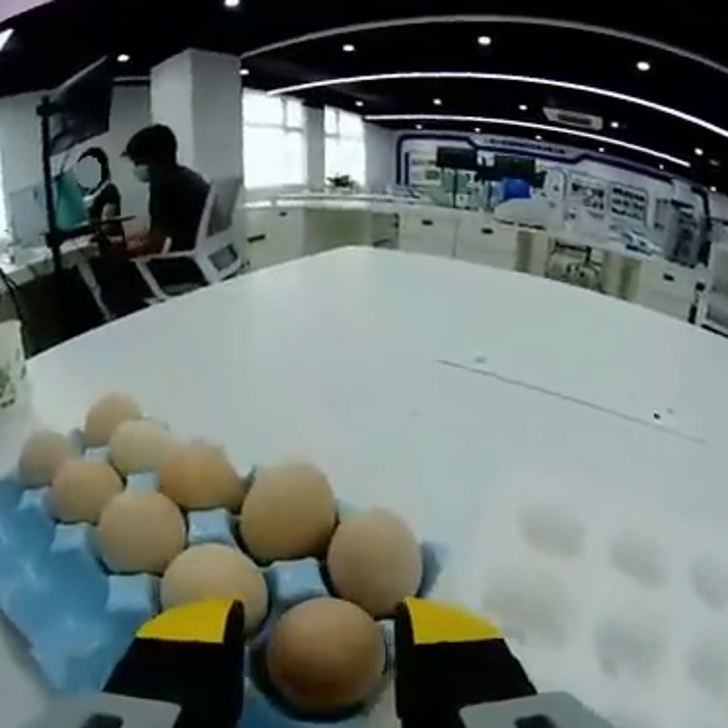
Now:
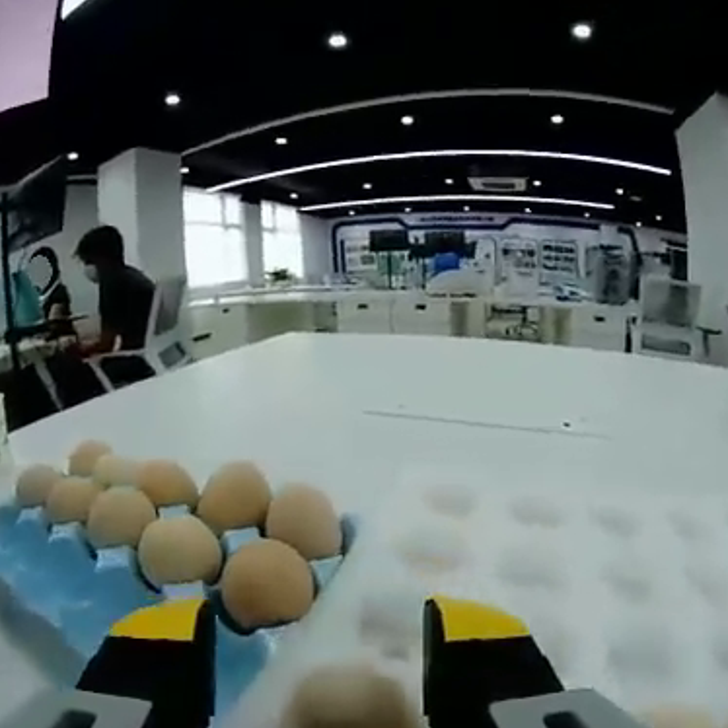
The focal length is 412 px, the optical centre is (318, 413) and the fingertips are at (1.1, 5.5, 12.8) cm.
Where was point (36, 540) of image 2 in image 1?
[42, 535]
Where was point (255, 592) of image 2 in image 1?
[311, 667]
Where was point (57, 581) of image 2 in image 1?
[66, 596]
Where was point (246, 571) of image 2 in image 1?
[300, 637]
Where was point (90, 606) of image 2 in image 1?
[100, 647]
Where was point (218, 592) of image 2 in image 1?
[262, 649]
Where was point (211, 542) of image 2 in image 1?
[256, 581]
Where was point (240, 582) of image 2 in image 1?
[291, 652]
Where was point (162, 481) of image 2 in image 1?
[196, 475]
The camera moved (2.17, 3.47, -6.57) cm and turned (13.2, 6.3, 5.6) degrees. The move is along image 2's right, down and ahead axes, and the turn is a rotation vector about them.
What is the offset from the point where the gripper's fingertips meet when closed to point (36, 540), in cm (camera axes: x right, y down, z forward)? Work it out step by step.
Same point in image 1: (42, 535)
Lens distortion: noticeable, but triangulation still works here
With the camera's turn undone = (42, 535) rotated by (-13.2, -6.3, -5.6) degrees = (-47, 702)
Disparity in y = 702 - 540 = 162 px
Pixels from centre = 702 - 413 = 289 px
Depth = (focal length * move down - pixels from centre * move ahead) / disparity = (412 * 3.47 - 289 * (-6.57)) / 162 = (1429.64 - (-1898.73)) / 162 = 3328.37 / 162 = 20.5 cm
Right of the camera: about -17.7 cm
Down from the camera: about 8.0 cm
Offset = (right, down, depth) - fingertips = (-17.7, 8.0, 20.5) - (1.1, 5.5, 12.8) = (-18.8, 2.5, 7.7) cm
Would the fingertips close on that exact spot? no
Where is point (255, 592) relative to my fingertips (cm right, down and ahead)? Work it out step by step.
Same point in image 1: (311, 667)
Lens distortion: too large to triangulate
Depth: about 15.4 cm
Right of the camera: about -2.5 cm
Down from the camera: about 7.3 cm
Offset = (right, down, depth) - fingertips = (-2.5, 7.3, 15.4) - (1.1, 5.5, 12.8) = (-3.6, 1.8, 2.6) cm
Would the fingertips close on that exact spot? no
